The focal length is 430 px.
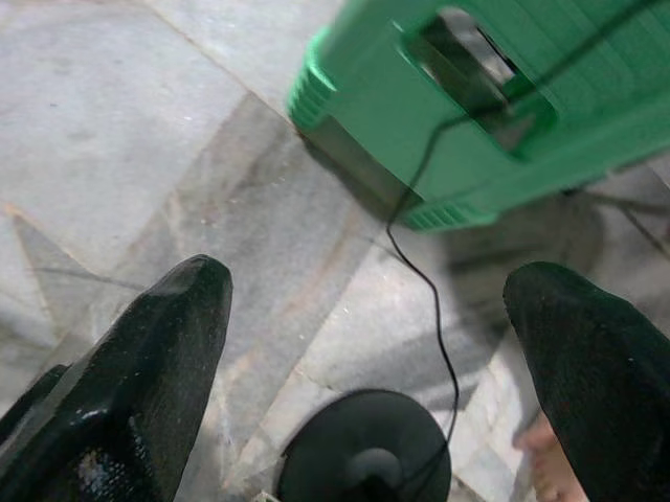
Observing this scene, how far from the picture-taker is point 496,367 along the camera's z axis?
0.812 m

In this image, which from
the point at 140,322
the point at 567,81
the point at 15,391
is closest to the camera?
the point at 140,322

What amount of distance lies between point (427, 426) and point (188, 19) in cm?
79.1

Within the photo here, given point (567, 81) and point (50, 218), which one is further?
point (50, 218)

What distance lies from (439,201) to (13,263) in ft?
2.029

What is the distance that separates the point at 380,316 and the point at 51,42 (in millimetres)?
665

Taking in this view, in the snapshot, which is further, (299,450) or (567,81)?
(299,450)

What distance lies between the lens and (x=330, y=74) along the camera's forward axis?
0.530 metres

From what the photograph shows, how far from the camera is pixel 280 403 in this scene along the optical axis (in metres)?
0.689

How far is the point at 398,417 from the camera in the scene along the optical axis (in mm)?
726

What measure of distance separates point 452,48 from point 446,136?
1.287 feet

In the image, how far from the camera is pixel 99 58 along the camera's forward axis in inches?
25.23

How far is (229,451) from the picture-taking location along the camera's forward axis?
667 millimetres

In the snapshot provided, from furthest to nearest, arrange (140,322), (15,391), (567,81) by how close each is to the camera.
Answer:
(15,391) > (567,81) > (140,322)

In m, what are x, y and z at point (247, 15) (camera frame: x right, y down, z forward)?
(-0.146, -0.385, 0.699)

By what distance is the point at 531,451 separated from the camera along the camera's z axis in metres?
0.828

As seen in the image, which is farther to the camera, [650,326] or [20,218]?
[20,218]

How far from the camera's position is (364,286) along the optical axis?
2.400 feet

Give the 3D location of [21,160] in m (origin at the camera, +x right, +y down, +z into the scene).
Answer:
(-0.453, -0.125, 0.609)

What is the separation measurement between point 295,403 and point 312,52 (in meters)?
0.531

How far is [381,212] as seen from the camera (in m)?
0.743

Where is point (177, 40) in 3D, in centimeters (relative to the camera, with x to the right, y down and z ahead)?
(-25.1, -32.9, 67.0)

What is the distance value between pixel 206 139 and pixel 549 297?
66.6 cm
